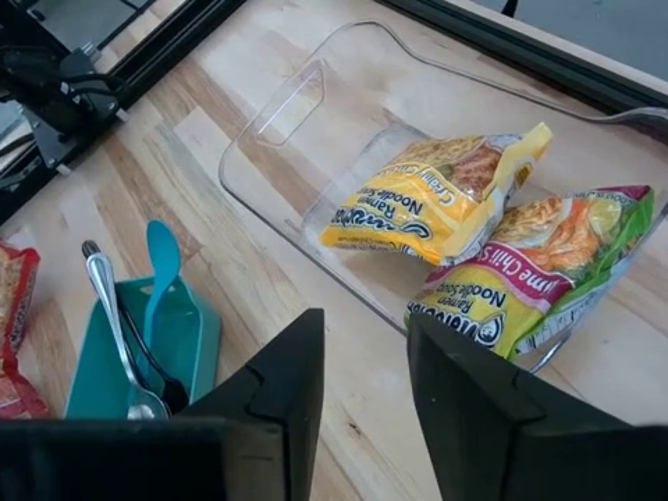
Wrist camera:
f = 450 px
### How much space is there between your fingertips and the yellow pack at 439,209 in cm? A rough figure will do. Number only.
18

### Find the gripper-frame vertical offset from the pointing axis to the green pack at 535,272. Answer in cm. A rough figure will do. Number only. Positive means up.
-3

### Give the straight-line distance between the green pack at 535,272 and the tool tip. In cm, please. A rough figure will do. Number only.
15

